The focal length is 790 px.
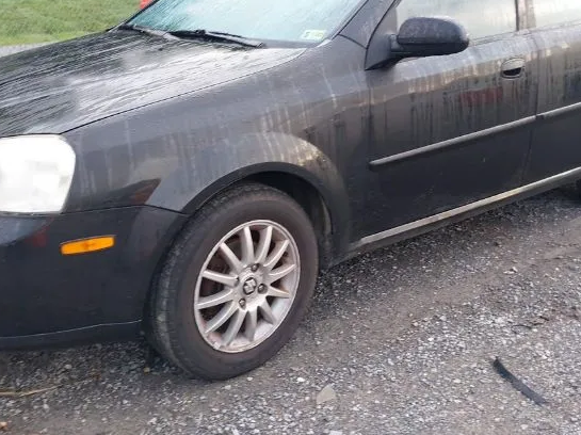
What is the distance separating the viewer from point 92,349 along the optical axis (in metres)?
3.19

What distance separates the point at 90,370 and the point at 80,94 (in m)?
1.05

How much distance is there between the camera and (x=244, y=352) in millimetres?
2969

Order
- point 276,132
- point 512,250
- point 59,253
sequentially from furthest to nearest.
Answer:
point 512,250, point 276,132, point 59,253

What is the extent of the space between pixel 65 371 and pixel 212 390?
582mm

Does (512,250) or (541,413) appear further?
(512,250)

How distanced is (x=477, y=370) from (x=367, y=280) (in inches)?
35.0

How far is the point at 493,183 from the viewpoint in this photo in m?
3.84

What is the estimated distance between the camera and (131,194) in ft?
8.34

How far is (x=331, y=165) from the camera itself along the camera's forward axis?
10.1 feet

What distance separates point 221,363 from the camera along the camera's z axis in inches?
114

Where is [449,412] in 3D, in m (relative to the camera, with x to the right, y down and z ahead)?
(0.55, 0.67, 2.80)

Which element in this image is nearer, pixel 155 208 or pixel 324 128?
pixel 155 208

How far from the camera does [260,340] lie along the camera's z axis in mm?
3019

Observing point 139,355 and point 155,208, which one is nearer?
point 155,208

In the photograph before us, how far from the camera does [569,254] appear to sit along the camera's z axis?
4170mm

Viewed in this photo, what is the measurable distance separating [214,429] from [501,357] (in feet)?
3.89

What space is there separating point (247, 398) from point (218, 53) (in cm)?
137

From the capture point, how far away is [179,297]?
107 inches

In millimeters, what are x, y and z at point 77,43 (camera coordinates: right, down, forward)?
(-1060, -866, 3855)

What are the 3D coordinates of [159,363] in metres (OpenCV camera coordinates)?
(-0.51, 0.56, 3.09)

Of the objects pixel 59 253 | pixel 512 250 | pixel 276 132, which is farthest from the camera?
pixel 512 250

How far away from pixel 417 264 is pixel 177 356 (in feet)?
5.34
